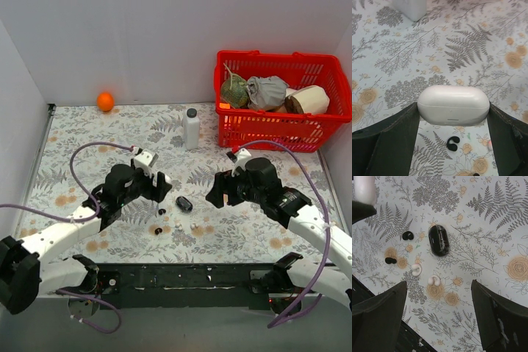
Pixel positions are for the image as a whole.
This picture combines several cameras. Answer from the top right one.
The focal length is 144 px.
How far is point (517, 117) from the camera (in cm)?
30.9
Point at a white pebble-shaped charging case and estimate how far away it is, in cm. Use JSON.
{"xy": [453, 105], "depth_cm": 12.4}
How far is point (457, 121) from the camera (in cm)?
13.0
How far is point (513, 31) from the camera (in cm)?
38.7
